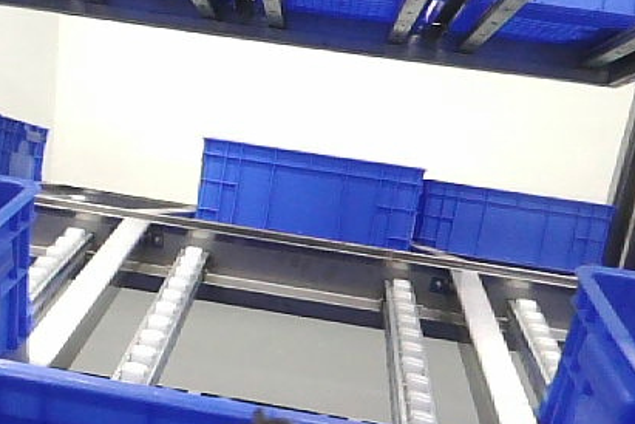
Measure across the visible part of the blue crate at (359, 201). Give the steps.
Real size ≈ 42.7 cm
Edge pixels: (201, 179), (416, 210)
Size in the image = √((416 − 201)² + (210 − 179)²) = 217 px
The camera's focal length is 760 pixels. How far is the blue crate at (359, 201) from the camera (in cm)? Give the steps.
Depth = focal length × real size / size in the image = 760 × 42.7 / 217 = 149.5 cm
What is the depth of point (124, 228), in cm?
109.1
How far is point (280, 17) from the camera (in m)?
1.951
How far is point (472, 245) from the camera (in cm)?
181.9
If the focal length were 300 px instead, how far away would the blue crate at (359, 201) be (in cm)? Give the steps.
Depth = focal length × real size / size in the image = 300 × 42.7 / 217 = 59.0 cm
